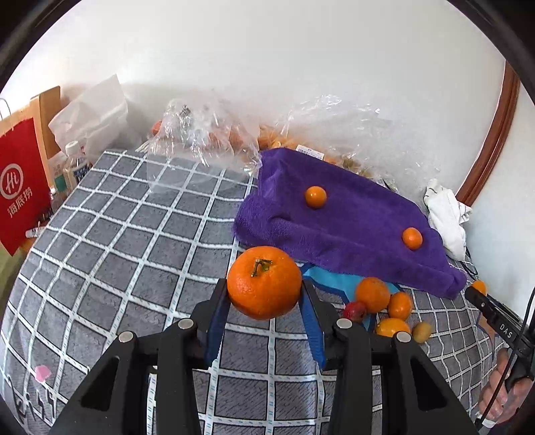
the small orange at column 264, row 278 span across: 3.9 cm
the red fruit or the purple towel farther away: the purple towel
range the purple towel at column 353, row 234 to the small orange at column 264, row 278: 21.9 cm
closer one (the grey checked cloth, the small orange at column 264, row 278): the small orange
